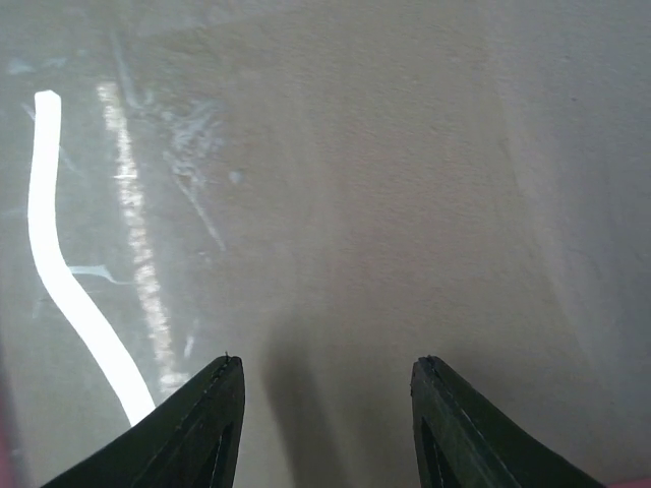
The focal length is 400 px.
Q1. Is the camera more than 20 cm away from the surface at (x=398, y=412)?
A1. no

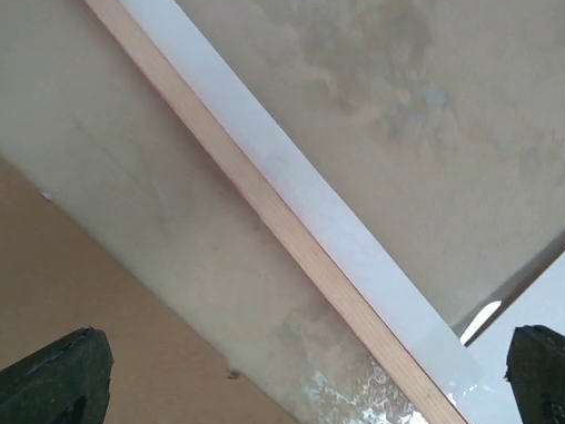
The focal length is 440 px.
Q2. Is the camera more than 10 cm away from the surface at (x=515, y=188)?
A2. yes

